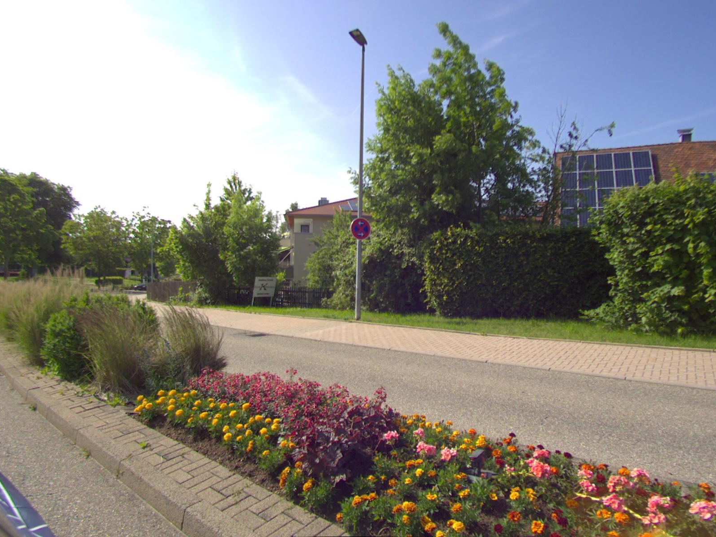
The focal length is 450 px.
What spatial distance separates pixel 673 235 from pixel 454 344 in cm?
438

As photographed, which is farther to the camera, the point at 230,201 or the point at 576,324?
the point at 230,201

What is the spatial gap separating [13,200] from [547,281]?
4505cm

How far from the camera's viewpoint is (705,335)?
8164mm

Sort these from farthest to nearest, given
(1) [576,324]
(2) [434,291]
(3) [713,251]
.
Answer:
(2) [434,291] > (1) [576,324] > (3) [713,251]

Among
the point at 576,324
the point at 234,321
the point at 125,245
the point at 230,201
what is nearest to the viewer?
the point at 576,324

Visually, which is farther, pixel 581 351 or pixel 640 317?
pixel 640 317

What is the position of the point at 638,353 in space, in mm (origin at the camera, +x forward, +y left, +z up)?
(7663, -4789, -1417)

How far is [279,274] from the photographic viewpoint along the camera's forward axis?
64.7 feet

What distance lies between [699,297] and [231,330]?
436 inches

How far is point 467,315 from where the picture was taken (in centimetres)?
1183

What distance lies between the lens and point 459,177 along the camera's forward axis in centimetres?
1220

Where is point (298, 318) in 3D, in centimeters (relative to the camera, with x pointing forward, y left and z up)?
(1439, 192, -156)

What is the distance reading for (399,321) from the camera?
12419mm

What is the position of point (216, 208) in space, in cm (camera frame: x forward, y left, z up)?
(2199, 700, 286)

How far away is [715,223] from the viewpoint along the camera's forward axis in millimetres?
7728

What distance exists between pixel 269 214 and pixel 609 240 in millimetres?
14492

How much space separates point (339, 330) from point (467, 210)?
529cm

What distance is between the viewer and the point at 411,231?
569 inches

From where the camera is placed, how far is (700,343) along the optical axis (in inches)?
306

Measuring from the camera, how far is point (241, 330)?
12828 mm

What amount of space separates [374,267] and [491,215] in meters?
4.05

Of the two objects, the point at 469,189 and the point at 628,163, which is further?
the point at 628,163
